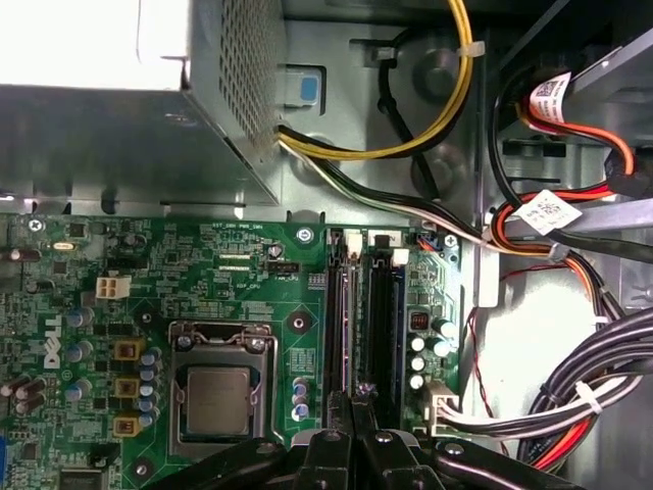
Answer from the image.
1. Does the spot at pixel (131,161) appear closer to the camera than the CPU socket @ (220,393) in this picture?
yes
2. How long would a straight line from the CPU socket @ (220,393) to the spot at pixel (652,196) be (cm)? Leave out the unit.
19
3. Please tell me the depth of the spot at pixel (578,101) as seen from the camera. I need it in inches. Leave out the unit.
6
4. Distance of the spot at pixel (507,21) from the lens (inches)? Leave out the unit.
8
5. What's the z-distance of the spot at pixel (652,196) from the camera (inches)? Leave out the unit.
5
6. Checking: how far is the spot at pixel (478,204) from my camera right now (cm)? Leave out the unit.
21
